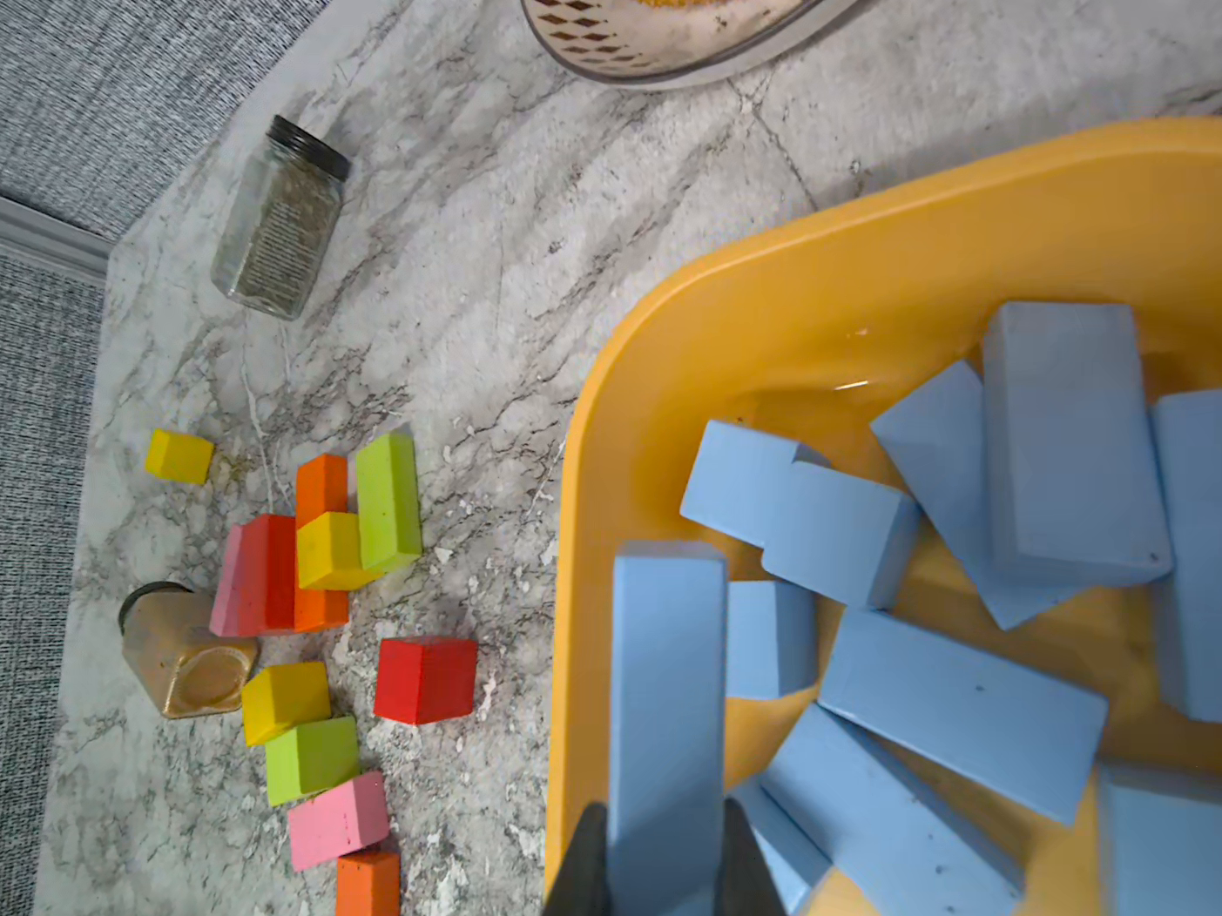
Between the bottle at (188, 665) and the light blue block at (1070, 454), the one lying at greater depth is the bottle.
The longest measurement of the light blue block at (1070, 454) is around 6.0 cm.
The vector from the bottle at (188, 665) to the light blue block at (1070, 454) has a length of 42.7 cm.
